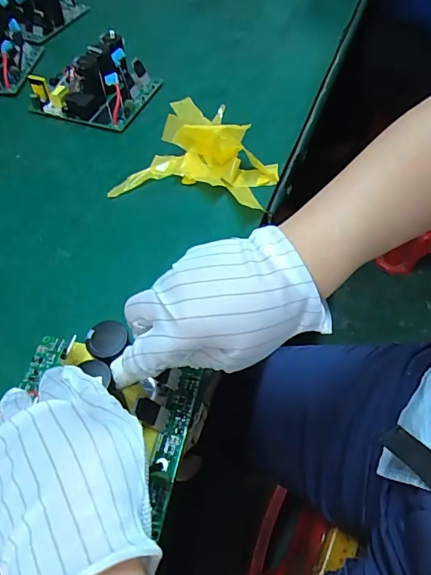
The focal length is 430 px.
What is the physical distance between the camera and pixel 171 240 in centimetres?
42.5

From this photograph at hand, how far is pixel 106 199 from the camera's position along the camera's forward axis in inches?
17.85

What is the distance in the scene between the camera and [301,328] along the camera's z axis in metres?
0.267

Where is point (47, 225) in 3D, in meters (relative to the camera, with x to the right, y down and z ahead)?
(-0.172, -0.063, 0.437)

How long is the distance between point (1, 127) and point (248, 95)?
317mm

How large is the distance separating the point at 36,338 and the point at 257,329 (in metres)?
0.209

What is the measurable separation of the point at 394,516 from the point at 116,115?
526 millimetres

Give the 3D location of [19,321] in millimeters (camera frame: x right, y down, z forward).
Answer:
(-170, 30, 370)

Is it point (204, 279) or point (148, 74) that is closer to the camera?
point (204, 279)

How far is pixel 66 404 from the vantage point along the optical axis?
0.233m

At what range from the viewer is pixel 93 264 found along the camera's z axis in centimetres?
41.0

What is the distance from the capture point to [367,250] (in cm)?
27.4

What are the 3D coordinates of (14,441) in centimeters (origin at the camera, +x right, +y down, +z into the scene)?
(-10.5, 8.1, 22.4)

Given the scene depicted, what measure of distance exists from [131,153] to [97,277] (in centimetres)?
17.3

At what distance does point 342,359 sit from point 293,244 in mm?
265

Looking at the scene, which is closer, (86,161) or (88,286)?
(88,286)

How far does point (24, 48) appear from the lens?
0.619 metres

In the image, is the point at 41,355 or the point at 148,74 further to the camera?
the point at 148,74

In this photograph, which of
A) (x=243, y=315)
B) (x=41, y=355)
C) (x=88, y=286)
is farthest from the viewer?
(x=88, y=286)

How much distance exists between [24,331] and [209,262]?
0.196 metres

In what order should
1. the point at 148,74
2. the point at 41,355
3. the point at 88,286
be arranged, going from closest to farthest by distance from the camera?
the point at 41,355, the point at 88,286, the point at 148,74

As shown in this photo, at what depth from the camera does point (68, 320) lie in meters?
0.372

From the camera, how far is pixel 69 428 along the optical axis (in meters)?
0.216
